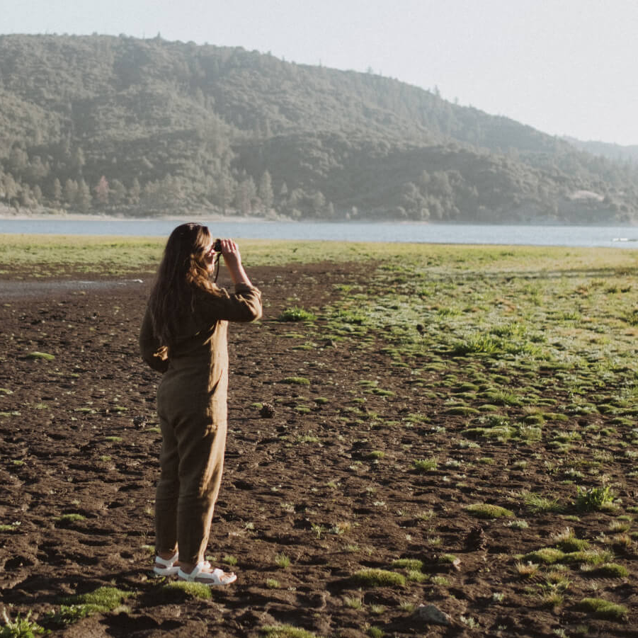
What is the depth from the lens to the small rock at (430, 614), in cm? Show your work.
Edges: (413, 613), (451, 621)
Physical size across the view: about 21.4 cm
Size in pixels = sqrt((451 - 413)^2 + (621 - 613)^2) = 39 px
Focal length: about 870 px
Distance from the camera = focal length * physical size / size in pixels = 870 * 21.4 / 39 = 477.4 cm
